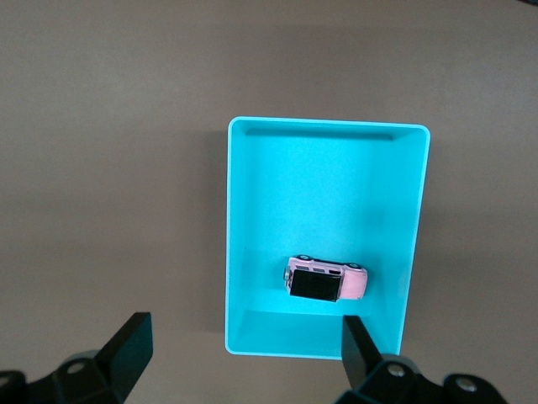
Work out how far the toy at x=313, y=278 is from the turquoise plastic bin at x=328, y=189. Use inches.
5.3 in
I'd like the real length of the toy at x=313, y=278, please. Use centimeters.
12.7 cm
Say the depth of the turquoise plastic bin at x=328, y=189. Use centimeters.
49.8 cm
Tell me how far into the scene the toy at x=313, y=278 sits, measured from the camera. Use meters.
0.474 m
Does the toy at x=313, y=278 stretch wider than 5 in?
nope
